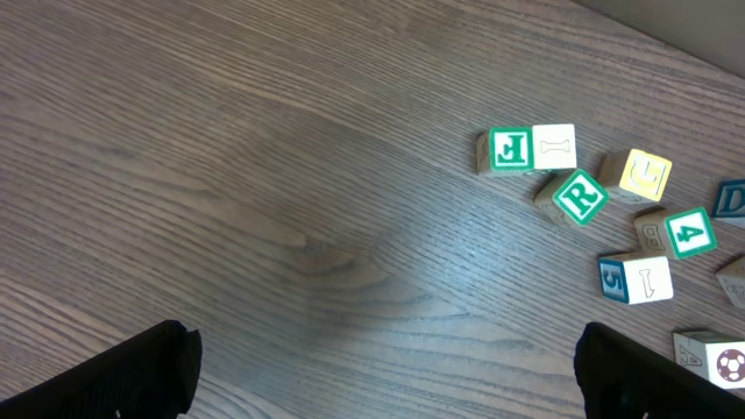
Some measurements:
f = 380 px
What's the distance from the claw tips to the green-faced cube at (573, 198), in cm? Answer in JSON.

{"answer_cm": 21.4}

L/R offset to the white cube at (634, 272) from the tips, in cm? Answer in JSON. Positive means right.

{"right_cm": 17.6}

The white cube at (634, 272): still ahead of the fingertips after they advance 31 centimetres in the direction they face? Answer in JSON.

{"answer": false}

